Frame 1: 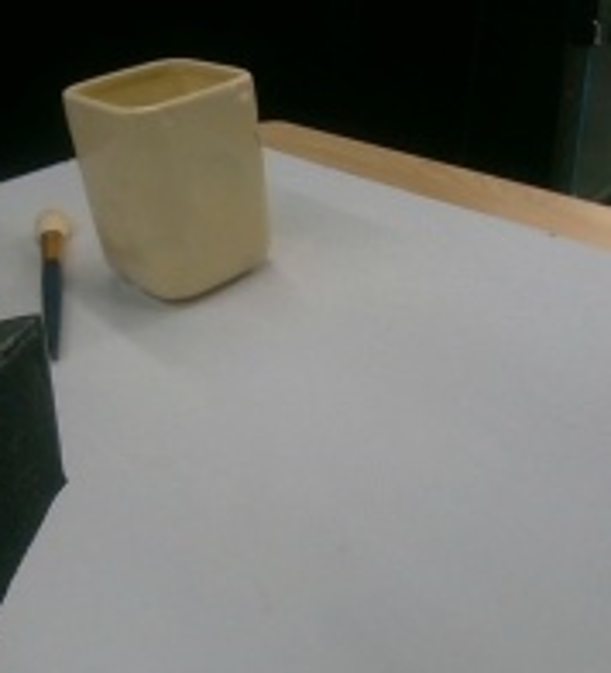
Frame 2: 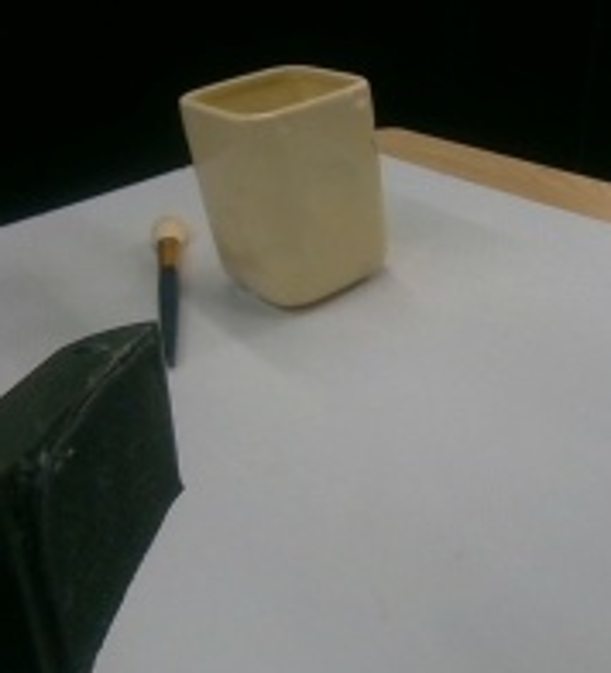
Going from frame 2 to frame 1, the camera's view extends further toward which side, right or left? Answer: right
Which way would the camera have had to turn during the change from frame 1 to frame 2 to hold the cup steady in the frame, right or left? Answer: right
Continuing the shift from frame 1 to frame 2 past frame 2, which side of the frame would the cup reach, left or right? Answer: right
